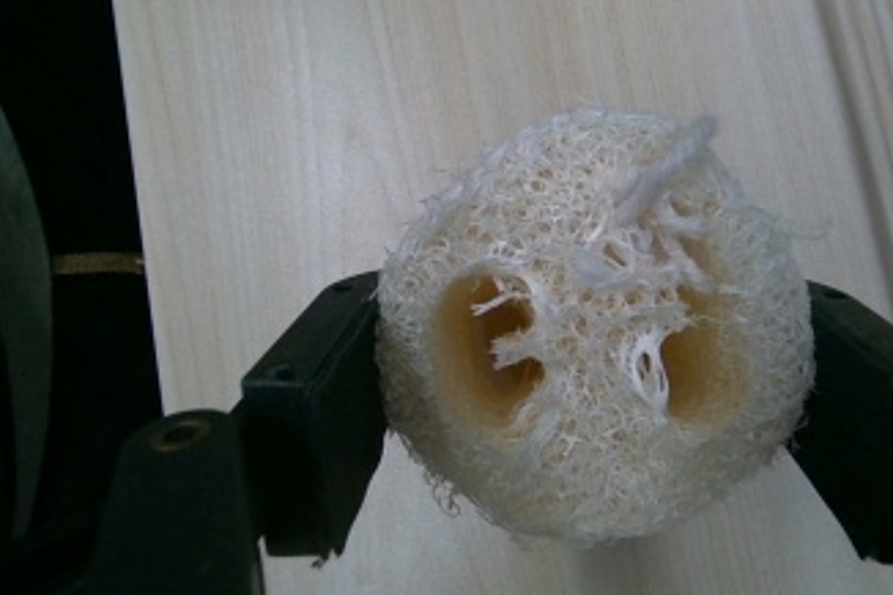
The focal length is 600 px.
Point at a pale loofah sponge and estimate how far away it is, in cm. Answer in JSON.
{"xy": [595, 349], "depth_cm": 6.9}
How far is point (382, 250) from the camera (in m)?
0.173
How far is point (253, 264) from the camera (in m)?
0.175
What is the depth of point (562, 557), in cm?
16.1
